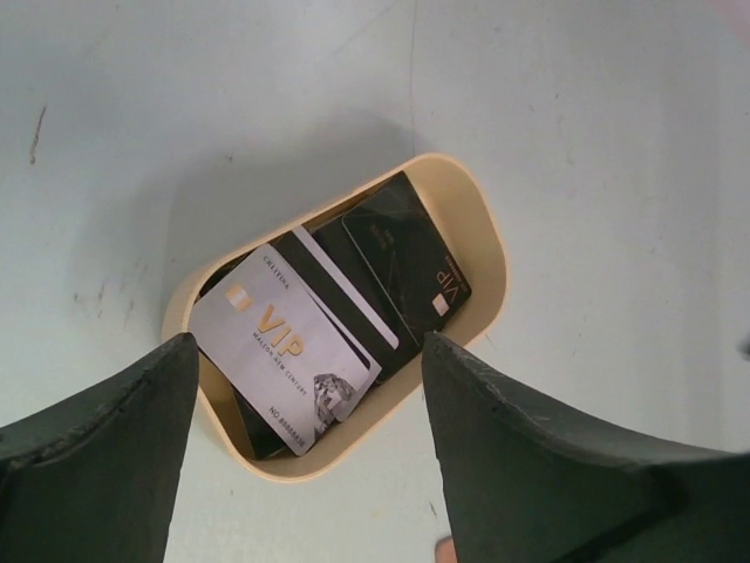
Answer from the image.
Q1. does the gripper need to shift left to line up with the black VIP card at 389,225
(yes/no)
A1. no

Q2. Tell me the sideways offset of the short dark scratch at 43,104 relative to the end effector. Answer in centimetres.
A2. left by 11.2 cm

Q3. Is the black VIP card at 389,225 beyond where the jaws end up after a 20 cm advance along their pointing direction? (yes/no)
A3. no

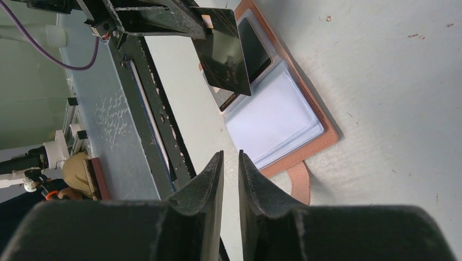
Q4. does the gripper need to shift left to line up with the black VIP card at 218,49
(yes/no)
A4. yes

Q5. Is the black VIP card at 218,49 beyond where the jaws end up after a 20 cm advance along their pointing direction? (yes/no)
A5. no

